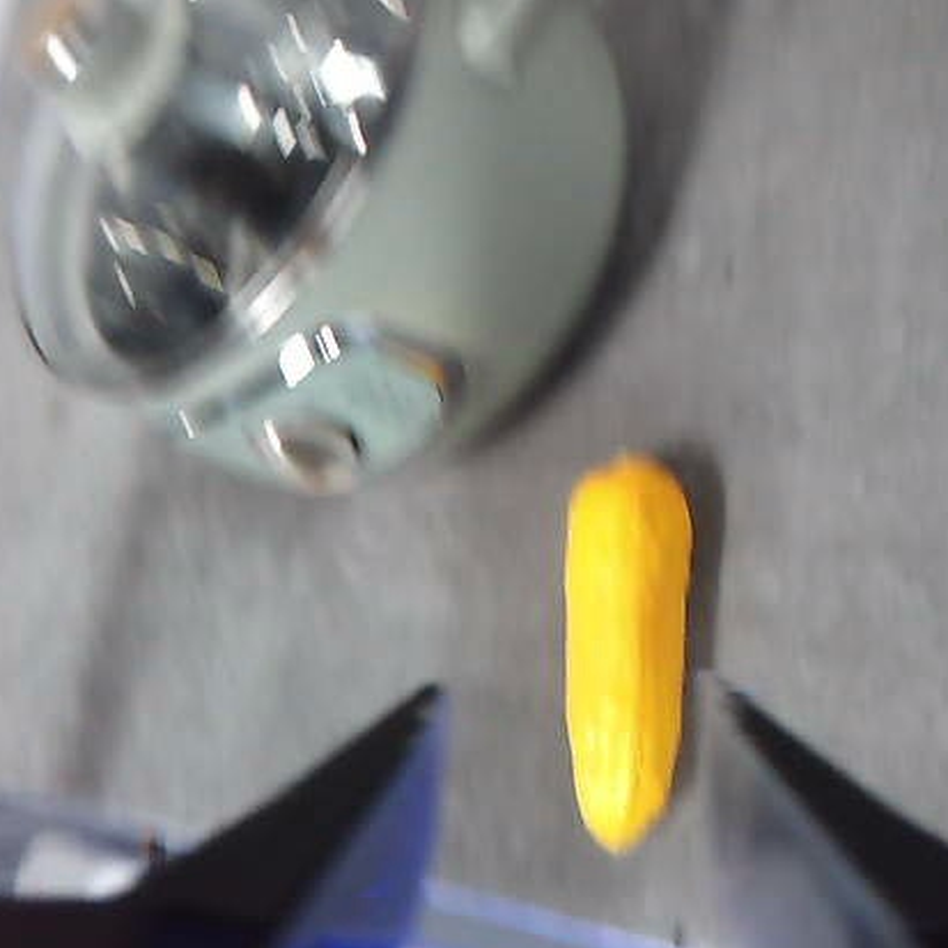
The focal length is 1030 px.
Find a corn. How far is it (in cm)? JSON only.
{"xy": [630, 653], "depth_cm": 35.6}
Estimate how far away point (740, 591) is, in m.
0.37
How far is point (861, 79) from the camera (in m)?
0.38
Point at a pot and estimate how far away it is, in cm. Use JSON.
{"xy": [529, 216], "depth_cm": 37.3}
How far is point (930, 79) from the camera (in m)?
0.37
